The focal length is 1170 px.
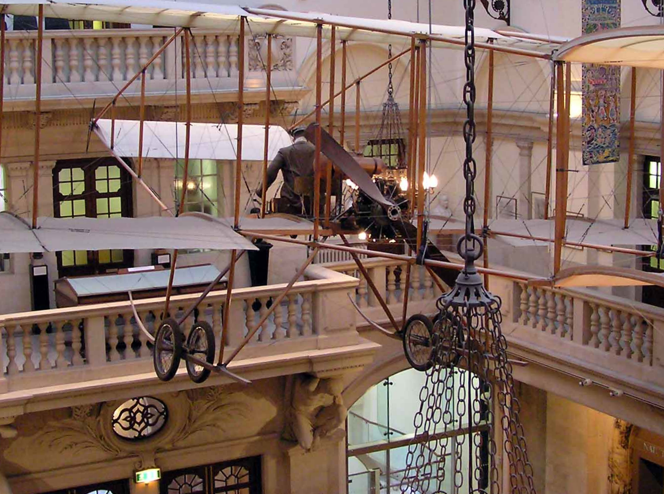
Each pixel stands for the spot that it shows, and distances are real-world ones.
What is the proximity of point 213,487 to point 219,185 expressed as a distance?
165 inches

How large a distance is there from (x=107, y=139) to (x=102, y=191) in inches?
137

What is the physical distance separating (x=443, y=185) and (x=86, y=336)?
25.6 feet

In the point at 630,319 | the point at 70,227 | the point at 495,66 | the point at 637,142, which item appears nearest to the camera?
the point at 70,227

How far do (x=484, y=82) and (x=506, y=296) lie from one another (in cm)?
502

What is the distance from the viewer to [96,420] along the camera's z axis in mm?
14035

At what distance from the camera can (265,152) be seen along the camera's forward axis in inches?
390

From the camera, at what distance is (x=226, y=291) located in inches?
523

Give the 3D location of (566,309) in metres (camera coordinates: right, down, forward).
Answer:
(2.70, 0.73, 13.49)

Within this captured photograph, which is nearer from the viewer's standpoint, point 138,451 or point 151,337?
point 151,337

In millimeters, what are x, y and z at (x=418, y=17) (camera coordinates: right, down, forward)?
(1358, -3584, 18098)

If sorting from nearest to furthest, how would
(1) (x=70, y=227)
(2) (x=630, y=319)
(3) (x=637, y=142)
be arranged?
1. (1) (x=70, y=227)
2. (2) (x=630, y=319)
3. (3) (x=637, y=142)

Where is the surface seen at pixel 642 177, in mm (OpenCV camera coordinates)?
(4209, -939, 15721)

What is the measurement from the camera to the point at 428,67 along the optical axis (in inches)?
340

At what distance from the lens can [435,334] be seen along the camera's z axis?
5522mm

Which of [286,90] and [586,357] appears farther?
[286,90]

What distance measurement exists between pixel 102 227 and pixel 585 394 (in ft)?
19.7

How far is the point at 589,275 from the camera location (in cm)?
722

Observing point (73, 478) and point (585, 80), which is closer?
point (585, 80)

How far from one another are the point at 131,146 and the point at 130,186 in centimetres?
355

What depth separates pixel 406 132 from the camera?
59.1 feet

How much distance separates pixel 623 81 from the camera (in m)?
15.5

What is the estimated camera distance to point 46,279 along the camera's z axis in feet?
50.6
